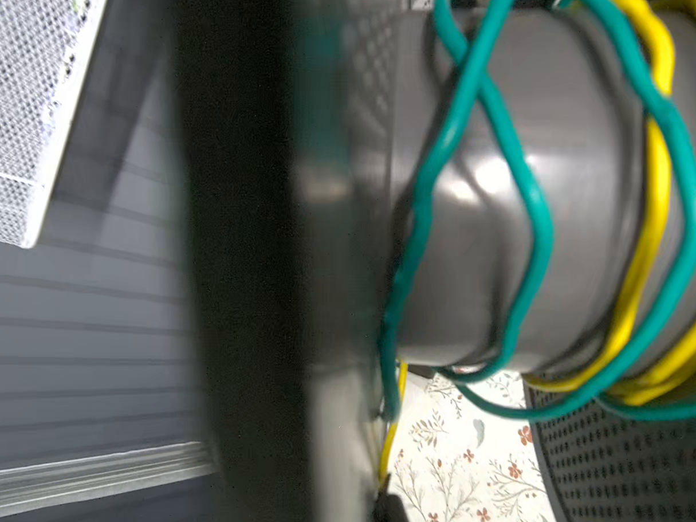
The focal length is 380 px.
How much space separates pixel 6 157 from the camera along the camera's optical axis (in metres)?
0.333

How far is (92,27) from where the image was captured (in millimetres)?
326

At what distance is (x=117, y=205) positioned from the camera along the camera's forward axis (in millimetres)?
517

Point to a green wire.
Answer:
(541, 227)

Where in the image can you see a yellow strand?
[388,450]

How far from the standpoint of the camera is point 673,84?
6.3cm

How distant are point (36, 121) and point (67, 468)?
557 millimetres

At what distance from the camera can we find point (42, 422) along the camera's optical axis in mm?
589

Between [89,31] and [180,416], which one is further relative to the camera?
[180,416]

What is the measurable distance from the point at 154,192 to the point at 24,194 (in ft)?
0.626

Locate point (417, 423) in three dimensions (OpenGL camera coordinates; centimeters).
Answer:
(8.4, -18.2, -44.6)

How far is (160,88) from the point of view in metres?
0.488

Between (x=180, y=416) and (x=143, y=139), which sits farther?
(x=180, y=416)

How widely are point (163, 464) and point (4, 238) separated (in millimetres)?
531

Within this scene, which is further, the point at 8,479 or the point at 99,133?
the point at 8,479

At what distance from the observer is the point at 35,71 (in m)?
0.326

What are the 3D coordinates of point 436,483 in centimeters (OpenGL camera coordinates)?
(10.2, -23.6, -41.6)

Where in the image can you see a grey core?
(585, 183)

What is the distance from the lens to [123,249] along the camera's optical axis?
0.546 meters

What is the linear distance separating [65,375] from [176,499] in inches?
11.58
